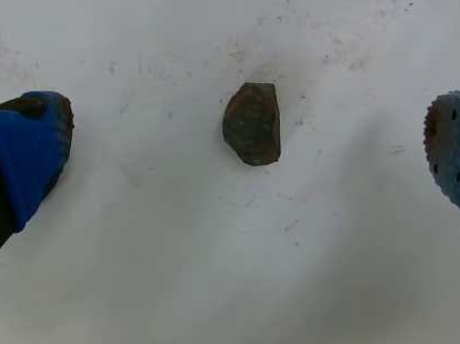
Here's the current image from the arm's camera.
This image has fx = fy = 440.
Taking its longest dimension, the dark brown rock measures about 0.027 metres.
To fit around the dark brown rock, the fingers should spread 0.019 metres.
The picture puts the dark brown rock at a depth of 0.137 metres.
